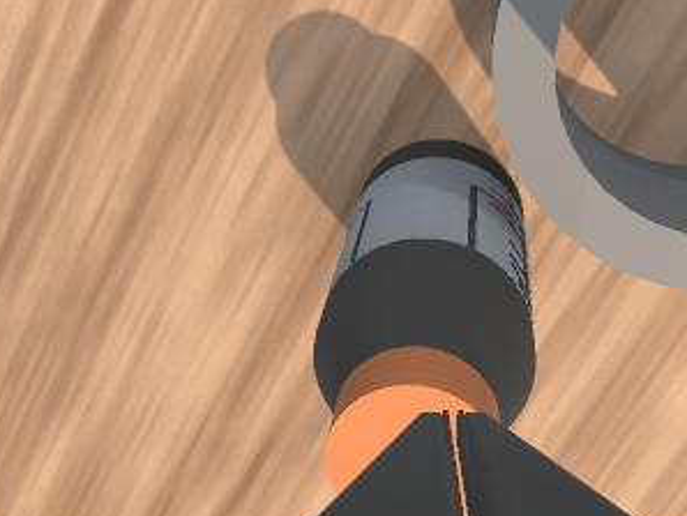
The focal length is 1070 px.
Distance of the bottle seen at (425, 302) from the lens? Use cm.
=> Approximately 20.1 cm
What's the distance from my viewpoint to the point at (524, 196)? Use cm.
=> Approximately 28.1 cm
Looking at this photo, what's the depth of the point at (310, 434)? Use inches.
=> Approximately 12.6 in
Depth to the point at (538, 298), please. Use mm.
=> Approximately 293 mm
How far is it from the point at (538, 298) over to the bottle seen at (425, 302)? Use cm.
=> Approximately 9.9 cm
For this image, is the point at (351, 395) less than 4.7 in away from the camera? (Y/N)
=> N
